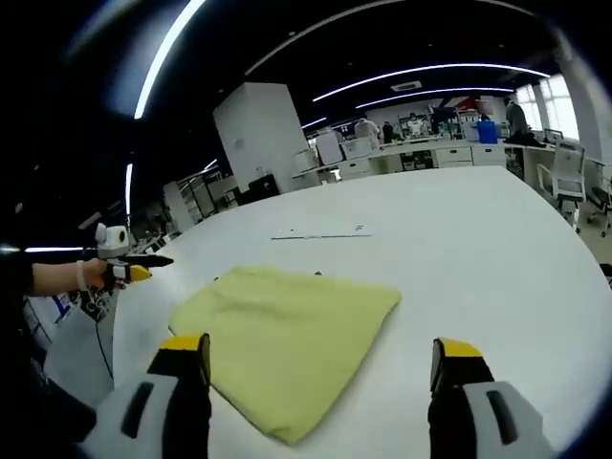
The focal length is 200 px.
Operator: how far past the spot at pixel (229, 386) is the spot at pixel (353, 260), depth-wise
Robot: 161 millimeters
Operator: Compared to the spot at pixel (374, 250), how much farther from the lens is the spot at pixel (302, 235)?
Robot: 163 millimeters
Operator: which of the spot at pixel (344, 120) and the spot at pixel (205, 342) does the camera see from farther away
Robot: The spot at pixel (344, 120)
